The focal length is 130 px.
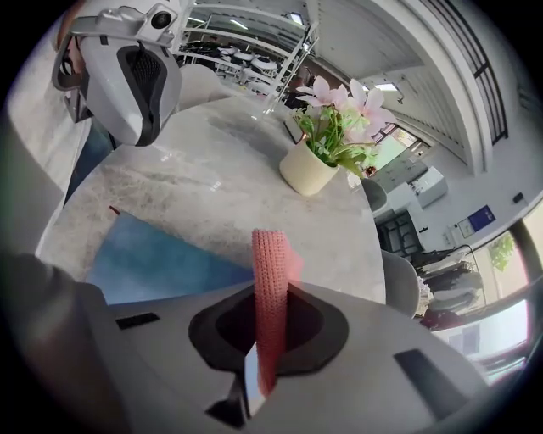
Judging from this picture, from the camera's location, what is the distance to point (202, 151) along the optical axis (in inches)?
7.58

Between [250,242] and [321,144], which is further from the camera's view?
[321,144]

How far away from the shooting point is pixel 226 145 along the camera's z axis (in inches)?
8.92

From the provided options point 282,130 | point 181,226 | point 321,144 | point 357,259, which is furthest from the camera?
point 282,130

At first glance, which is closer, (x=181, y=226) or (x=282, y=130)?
(x=181, y=226)

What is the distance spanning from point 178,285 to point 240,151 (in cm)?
24.3

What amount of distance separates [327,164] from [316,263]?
18.0 centimetres

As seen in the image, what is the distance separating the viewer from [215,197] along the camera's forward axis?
6.59 inches

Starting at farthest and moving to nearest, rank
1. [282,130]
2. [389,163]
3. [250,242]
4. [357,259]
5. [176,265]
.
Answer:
[389,163] → [282,130] → [357,259] → [250,242] → [176,265]

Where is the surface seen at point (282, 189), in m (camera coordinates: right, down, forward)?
(0.015, -0.050, 0.240)

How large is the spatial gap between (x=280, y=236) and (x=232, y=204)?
111 mm

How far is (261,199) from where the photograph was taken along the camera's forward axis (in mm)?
205

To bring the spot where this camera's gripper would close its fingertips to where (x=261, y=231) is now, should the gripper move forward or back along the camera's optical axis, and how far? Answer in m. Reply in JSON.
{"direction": "back", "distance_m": 0.018}

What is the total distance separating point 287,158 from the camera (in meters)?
0.248

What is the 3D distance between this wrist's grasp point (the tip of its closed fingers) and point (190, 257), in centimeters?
7.9

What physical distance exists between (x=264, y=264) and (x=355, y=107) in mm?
203

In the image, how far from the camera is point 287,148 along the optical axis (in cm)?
33.4

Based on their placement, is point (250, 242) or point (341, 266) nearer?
point (250, 242)

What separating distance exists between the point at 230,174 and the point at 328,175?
0.177 metres

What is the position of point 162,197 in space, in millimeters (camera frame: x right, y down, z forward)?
(-141, -23, 130)

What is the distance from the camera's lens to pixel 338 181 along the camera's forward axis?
40.4cm

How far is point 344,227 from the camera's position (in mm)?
288

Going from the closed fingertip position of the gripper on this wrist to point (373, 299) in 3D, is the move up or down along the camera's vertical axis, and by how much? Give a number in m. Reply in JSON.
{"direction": "down", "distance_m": 0.151}

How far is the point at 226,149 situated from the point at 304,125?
0.523 ft

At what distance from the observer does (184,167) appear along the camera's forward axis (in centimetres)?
16.3

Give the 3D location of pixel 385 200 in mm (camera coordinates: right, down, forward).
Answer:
(593, -80, 551)

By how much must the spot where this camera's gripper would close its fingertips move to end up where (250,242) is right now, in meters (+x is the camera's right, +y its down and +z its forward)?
(-0.023, -0.018, 0.056)
